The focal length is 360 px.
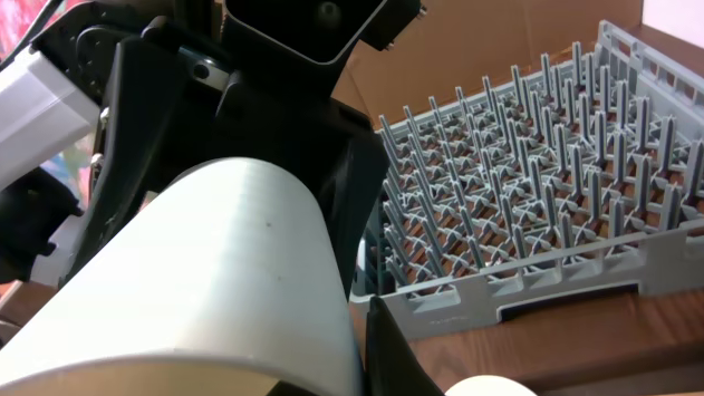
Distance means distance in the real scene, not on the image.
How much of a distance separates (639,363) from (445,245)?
25.4cm

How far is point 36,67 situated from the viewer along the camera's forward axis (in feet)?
0.638

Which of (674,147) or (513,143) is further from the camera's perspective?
(513,143)

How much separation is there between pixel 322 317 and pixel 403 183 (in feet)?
2.024

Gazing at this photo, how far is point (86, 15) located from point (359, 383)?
0.705ft

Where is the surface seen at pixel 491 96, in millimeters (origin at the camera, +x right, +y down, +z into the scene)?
(276, -201, 713)

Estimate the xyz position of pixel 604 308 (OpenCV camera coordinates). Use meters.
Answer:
(0.286, 0.125, 0.407)

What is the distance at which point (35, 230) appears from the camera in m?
0.321

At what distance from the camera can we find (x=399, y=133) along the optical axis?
2.474ft

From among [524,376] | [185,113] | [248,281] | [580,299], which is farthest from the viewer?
[580,299]

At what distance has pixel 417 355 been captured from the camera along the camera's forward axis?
46.3cm

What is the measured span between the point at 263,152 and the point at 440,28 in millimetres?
719

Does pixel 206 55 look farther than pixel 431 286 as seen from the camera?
No

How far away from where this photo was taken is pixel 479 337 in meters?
0.445

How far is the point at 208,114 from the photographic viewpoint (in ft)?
0.451

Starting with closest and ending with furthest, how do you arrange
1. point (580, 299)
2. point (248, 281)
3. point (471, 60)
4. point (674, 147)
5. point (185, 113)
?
point (248, 281) < point (185, 113) < point (580, 299) < point (674, 147) < point (471, 60)

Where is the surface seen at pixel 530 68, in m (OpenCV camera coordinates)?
(0.399, -0.289, 0.803)

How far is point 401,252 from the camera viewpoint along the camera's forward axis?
542 millimetres

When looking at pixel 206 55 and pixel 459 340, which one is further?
pixel 459 340

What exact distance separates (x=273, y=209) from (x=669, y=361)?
17.48 inches

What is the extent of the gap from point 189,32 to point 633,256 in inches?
16.84

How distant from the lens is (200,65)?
12.9 cm

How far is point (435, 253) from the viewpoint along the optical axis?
54.2 cm
